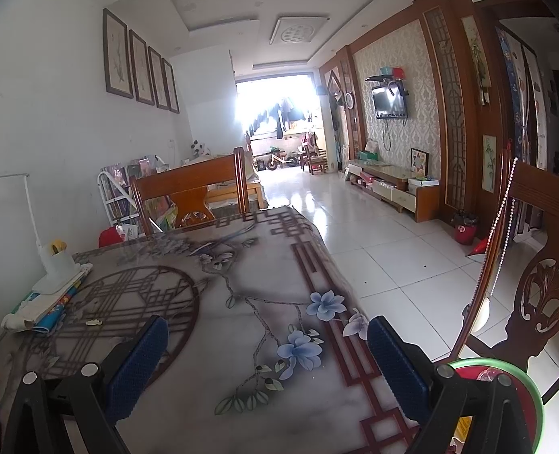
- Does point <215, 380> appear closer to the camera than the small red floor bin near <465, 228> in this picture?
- Yep.
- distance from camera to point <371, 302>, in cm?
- 137 cm.
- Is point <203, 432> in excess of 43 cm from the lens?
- Nope.
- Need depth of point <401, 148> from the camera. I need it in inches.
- 112 in.
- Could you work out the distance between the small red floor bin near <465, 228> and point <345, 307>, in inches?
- 80 in.
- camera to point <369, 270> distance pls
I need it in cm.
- 168 cm.
